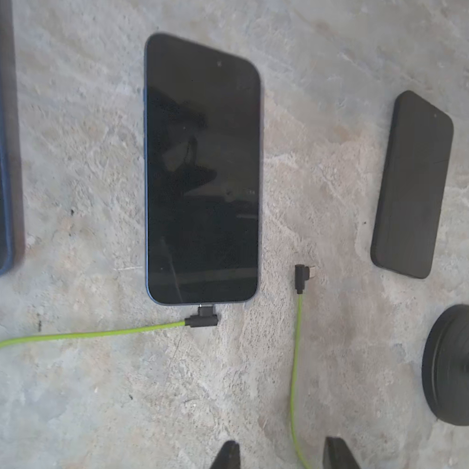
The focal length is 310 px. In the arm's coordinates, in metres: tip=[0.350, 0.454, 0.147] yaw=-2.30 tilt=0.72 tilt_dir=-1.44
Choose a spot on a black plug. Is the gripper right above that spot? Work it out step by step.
Black plug: pixel (204, 319)
Going straight down, the gripper lands at: (193, 368)
Error right in the picture ≈ 0.004 m
Error up in the picture ≈ 0.029 m
Picture right, in the arm's axes = (cos(yaw), sin(yaw)) = (cos(-2.30), sin(-2.30)) = (-0.666, -0.746)
Picture up, in the arm's axes = (-sin(yaw), cos(yaw)) = (0.746, -0.666)
Move = error right · picture right + error up · picture up = 0.004 · (-0.666, -0.746) + 0.029 · (0.746, -0.666) = (0.019, -0.022) m
Target = tip + move = (0.350, 0.454) + (0.019, -0.022) = (0.369, 0.432) m
Distance to move = √(0.019² + (-0.022)²) = 0.029 m
Lined up (within 0.02 m)? 0.029 ≥ 0.02, so no
